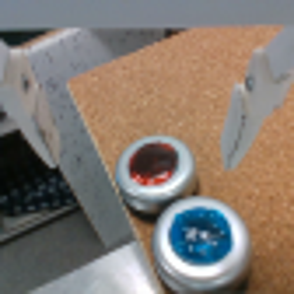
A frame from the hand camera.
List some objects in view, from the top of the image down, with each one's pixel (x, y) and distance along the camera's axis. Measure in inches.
1. blue silver round jar: [152, 173]; 11.6 in
2. black keyboard: [26, 183]; 79.2 in
3. blue silver round jar: [201, 243]; 9.6 in

